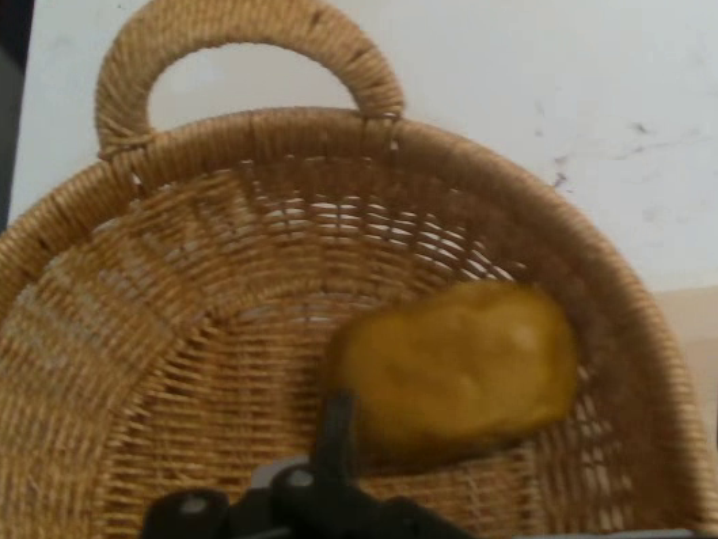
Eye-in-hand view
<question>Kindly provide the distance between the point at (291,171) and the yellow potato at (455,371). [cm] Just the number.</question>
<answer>10.4</answer>
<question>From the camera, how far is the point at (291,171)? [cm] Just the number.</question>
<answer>31.9</answer>
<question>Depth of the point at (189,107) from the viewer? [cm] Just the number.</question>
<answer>41.5</answer>
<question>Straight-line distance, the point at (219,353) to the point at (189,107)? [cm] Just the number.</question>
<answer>13.9</answer>
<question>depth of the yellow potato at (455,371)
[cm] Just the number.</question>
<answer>27.1</answer>
